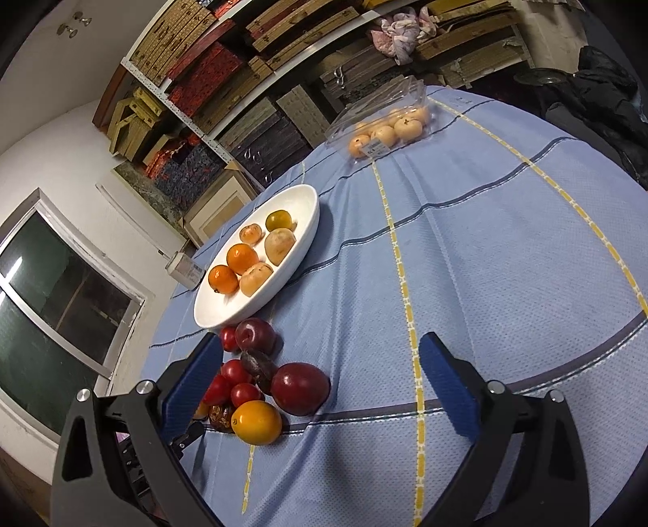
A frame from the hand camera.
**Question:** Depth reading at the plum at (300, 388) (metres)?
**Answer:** 0.150

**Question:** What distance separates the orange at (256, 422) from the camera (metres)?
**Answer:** 0.153

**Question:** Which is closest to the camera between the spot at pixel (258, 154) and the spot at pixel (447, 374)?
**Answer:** spot at pixel (447, 374)

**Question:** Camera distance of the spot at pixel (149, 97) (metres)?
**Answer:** 1.028

